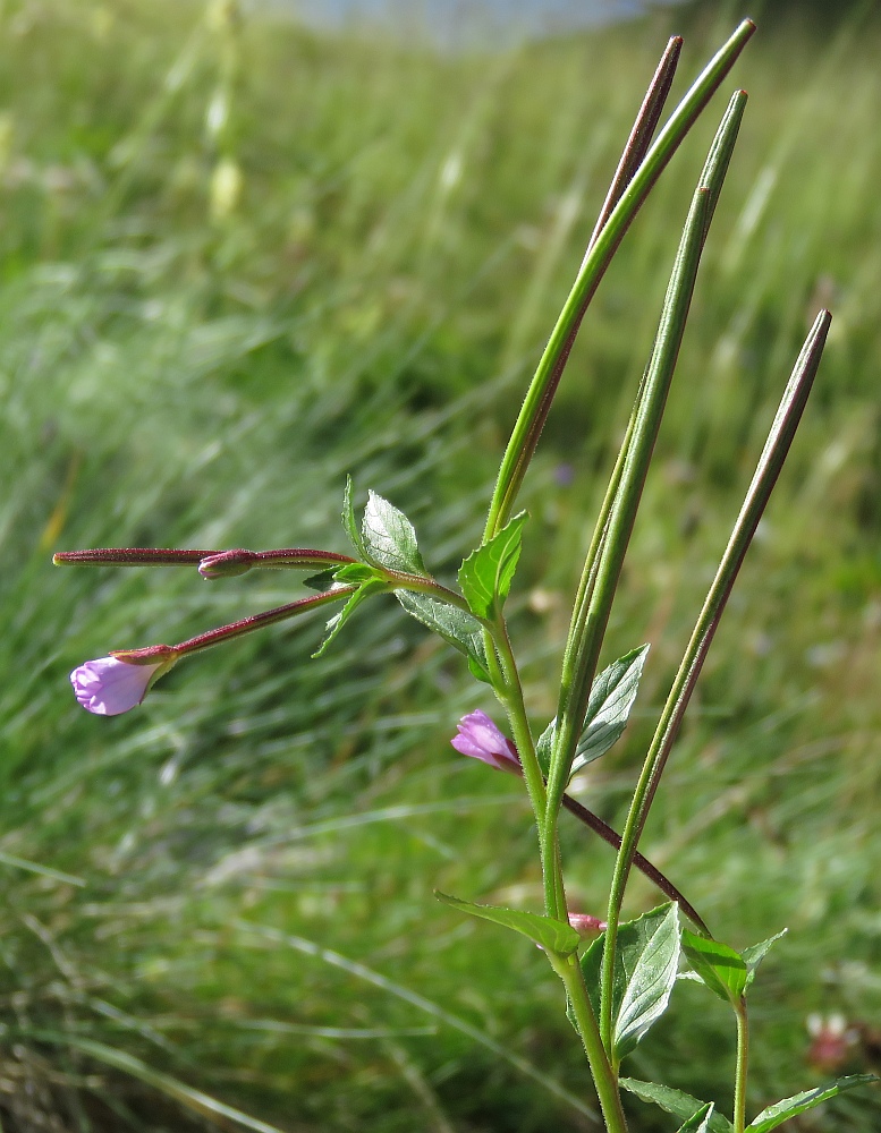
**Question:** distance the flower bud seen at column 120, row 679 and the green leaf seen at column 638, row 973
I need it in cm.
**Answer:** 5.5cm

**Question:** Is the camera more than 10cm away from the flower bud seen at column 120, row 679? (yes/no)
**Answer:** yes

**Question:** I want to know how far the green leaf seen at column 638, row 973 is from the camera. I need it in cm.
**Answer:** 16.7cm

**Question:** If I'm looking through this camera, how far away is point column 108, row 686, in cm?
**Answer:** 15.5cm

